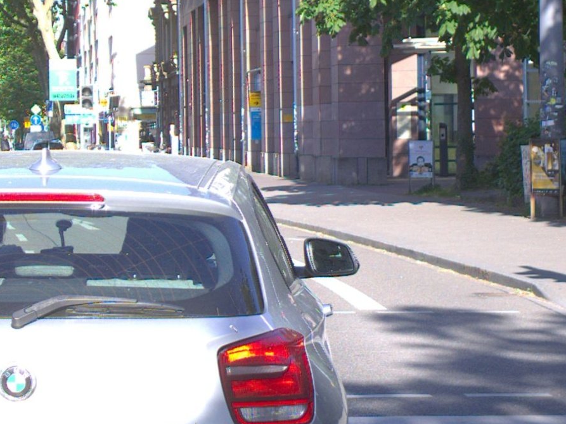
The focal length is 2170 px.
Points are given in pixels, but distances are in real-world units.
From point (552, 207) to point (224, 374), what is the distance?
29413 mm

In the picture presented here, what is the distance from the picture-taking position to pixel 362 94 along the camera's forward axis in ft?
193

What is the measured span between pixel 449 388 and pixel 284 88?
62683 millimetres

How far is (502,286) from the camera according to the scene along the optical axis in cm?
2182

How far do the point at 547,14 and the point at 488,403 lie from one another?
2716 cm

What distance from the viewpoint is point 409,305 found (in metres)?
19.3

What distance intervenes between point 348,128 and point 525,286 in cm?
4095

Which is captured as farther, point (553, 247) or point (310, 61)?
point (310, 61)

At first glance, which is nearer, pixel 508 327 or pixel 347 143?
pixel 508 327

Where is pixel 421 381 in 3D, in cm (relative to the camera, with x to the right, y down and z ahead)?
(85, 104, 1350)

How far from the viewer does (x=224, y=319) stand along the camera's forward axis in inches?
223

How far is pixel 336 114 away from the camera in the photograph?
62886 mm

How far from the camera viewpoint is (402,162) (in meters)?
58.9

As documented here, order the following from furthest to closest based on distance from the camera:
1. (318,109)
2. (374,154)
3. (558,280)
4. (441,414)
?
(318,109) → (374,154) → (558,280) → (441,414)

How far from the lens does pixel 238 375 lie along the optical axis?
577 cm

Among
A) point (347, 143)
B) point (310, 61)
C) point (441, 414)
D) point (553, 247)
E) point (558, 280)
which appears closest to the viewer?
point (441, 414)

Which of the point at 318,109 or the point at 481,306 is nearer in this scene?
the point at 481,306

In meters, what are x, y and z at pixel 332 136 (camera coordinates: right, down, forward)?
(1.51, -2.29, 66.37)

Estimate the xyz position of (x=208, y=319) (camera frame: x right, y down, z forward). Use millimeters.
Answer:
(-192, 278, 5648)

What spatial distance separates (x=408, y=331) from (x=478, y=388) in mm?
3610

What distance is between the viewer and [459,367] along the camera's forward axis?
1425 centimetres

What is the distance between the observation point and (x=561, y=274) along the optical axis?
72.5ft

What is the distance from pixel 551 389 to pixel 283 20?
62.9 metres
